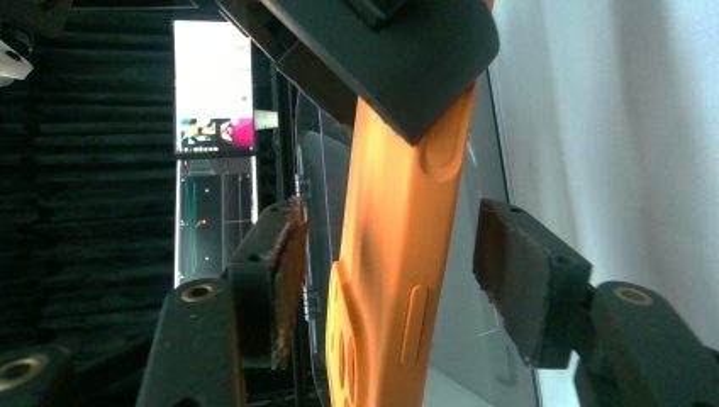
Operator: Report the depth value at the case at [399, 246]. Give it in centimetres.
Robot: The camera is 6.3 centimetres from the case at [399, 246].
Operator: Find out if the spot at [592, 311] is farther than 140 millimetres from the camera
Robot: No.
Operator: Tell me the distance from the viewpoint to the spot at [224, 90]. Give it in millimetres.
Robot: The camera is 1836 millimetres from the spot at [224, 90].
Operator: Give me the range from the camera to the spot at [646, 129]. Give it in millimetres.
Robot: Looks like 125 millimetres.
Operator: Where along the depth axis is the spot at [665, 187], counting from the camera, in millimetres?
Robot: 120 millimetres, roughly.
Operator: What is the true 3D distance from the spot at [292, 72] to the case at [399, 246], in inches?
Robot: Just about 3.6 inches.
